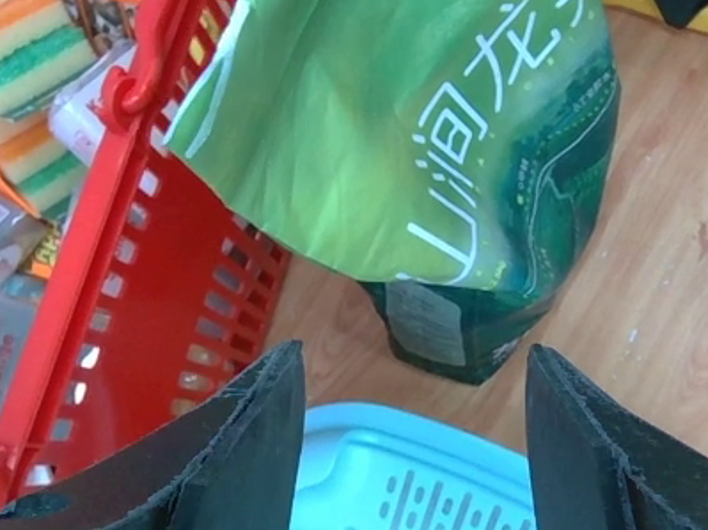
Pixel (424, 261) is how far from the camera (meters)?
0.295 meters
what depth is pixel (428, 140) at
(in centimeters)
31.2 centimeters
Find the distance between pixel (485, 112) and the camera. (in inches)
13.1 inches
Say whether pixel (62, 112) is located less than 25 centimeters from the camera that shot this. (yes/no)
no
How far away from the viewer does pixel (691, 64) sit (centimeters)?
48.1 centimeters
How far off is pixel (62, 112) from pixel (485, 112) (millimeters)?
216 millimeters
